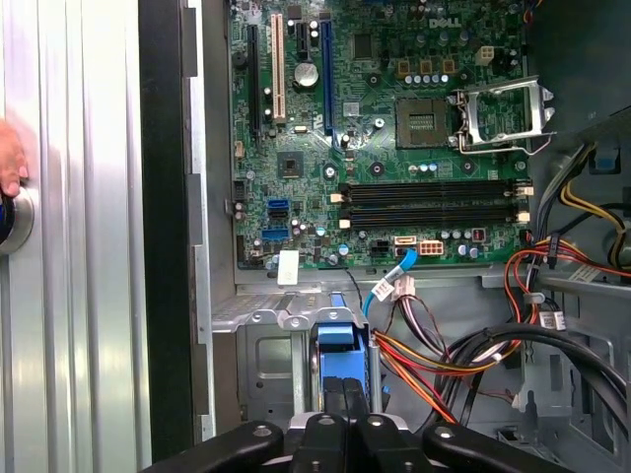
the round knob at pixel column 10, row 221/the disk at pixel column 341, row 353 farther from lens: The round knob
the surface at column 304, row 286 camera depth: 327 millimetres
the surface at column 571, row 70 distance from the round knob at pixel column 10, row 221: 457 millimetres
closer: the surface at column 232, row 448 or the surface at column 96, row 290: The surface at column 232, row 448
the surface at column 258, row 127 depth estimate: 317 millimetres
